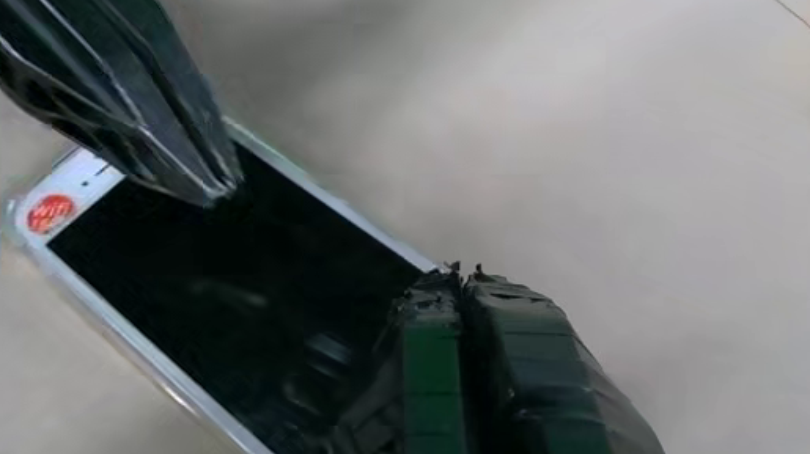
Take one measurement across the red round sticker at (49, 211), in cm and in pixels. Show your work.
True span: about 1.2 cm
Opposite edges: (28, 228), (68, 197)
Span in pixels = sqrt((68 - 28)^2 + (228 - 197)^2) = 51 px
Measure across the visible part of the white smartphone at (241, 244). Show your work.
True span: about 6.1 cm
Opposite edges: (149, 374), (296, 168)
Span in pixels = sqrt((296 - 149)^2 + (374 - 168)^2) = 253 px
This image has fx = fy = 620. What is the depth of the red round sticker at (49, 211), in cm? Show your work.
Distance from the camera = focal length * true span / span in pixels = 620 * 1.2 / 51 = 14.6 cm
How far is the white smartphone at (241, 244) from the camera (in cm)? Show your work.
Distance from the camera = focal length * true span / span in pixels = 620 * 6.1 / 253 = 14.9 cm
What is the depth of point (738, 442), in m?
0.135
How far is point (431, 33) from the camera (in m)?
0.190
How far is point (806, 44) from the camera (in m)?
0.196
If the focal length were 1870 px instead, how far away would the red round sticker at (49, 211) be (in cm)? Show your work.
Distance from the camera = focal length * true span / span in pixels = 1870 * 1.2 / 51 = 44.0 cm
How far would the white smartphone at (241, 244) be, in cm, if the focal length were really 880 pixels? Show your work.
Distance from the camera = focal length * true span / span in pixels = 880 * 6.1 / 253 = 21.2 cm
